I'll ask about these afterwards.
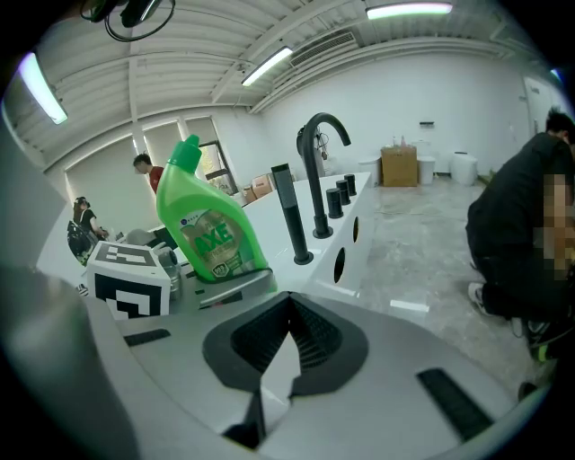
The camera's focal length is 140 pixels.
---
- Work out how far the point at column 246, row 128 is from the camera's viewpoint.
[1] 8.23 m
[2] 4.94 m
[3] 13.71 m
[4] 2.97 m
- [4]
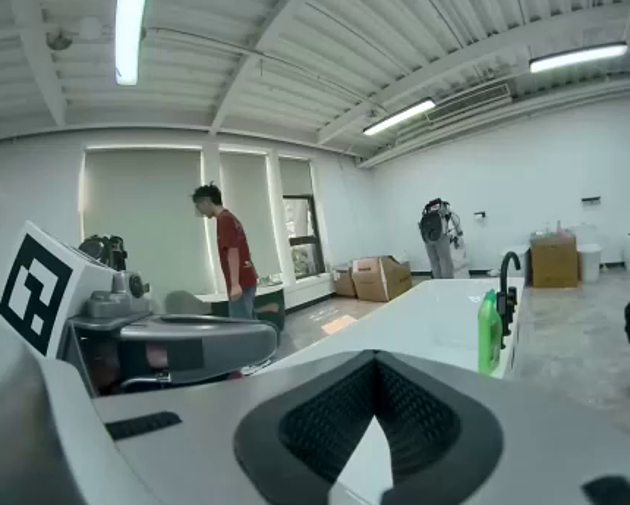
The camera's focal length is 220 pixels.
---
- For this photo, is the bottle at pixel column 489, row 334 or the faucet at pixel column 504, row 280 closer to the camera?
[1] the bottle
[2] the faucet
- [1]
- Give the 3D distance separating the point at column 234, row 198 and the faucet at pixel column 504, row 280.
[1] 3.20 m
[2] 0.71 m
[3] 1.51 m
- [1]
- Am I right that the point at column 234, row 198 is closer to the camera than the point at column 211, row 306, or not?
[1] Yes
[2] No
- [2]
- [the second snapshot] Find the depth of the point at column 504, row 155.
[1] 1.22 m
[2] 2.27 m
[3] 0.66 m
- [2]
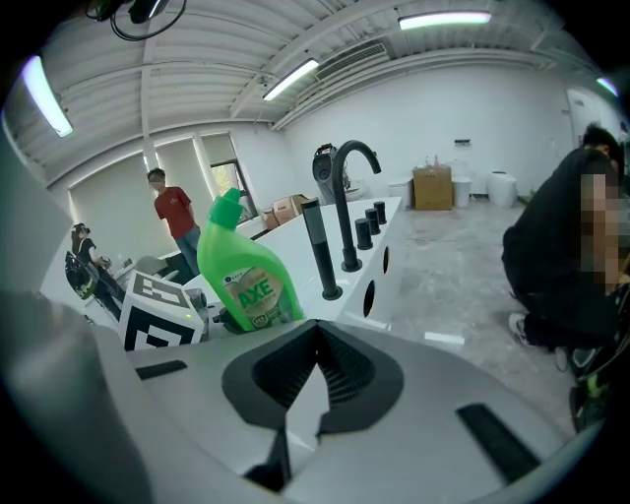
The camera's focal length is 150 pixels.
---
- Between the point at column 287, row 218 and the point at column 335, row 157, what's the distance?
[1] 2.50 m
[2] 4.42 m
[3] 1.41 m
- [1]
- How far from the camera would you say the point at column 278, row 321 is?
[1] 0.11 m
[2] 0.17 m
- [2]
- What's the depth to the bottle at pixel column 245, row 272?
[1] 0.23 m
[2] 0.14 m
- [2]
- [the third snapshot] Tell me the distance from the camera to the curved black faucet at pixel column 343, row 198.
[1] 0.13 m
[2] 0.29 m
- [2]
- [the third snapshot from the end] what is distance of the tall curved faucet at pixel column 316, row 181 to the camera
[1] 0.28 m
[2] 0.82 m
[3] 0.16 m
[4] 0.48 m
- [1]
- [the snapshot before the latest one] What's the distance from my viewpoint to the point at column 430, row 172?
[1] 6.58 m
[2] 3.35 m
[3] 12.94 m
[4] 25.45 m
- [2]
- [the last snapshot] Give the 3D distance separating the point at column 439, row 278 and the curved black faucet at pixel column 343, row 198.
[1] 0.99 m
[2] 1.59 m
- [1]
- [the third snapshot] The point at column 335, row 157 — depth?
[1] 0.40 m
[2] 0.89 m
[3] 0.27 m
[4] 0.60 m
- [3]
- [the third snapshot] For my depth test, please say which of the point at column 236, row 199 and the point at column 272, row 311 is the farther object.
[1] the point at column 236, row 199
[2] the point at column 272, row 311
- [2]
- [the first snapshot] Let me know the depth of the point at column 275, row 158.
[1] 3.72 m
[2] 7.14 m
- [1]
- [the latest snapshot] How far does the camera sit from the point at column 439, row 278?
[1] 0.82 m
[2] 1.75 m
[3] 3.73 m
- [1]
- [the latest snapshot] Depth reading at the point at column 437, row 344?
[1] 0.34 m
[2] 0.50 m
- [2]
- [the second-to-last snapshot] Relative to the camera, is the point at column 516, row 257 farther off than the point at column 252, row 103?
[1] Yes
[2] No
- [2]
